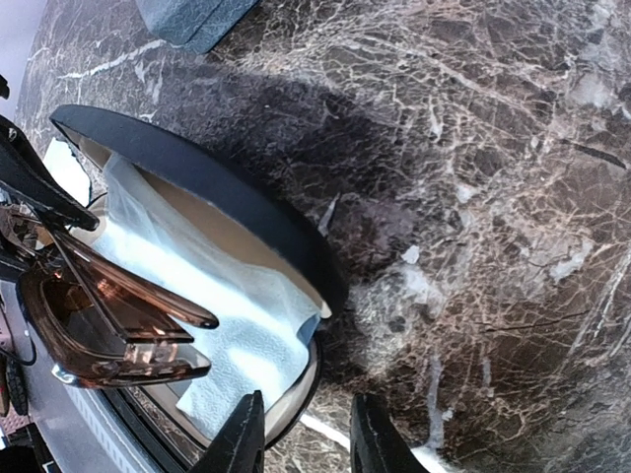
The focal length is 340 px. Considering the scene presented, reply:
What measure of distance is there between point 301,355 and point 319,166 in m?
0.066

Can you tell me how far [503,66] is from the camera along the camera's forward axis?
0.080 m

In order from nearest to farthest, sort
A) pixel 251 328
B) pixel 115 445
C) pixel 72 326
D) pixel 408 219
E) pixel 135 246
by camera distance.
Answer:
pixel 72 326 → pixel 408 219 → pixel 251 328 → pixel 135 246 → pixel 115 445

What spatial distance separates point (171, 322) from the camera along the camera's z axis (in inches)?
2.93

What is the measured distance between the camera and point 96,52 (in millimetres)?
211

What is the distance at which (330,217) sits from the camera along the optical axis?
113 millimetres

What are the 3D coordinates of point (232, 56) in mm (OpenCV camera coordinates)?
(-33, -80, 133)

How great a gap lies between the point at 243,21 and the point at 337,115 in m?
0.071

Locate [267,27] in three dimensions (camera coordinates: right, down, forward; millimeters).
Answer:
(-16, -88, 122)

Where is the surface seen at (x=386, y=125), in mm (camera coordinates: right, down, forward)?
(25, -35, 101)

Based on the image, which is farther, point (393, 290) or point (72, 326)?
point (393, 290)

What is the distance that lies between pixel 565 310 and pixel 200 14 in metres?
0.166

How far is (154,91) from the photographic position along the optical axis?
16.3cm

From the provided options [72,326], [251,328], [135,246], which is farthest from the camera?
[135,246]

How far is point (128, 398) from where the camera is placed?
0.204m

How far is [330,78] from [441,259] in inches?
2.80

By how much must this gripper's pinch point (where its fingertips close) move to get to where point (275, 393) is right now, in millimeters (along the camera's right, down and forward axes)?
(-11, 4, 19)

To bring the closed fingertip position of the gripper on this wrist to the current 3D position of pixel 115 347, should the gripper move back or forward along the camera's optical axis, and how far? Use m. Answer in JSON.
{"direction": "back", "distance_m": 0.030}

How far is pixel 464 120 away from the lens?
88mm

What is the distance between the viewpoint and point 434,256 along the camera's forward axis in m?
0.096

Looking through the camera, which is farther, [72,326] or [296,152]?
[296,152]

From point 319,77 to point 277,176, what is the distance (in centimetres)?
4.0

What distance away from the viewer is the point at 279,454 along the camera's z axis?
0.433 ft

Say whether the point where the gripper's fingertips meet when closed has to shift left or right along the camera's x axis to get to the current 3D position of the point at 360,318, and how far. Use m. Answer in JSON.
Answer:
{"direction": "right", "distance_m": 0.018}

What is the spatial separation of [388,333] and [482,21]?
0.345 ft

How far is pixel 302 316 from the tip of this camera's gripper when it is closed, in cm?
3.1
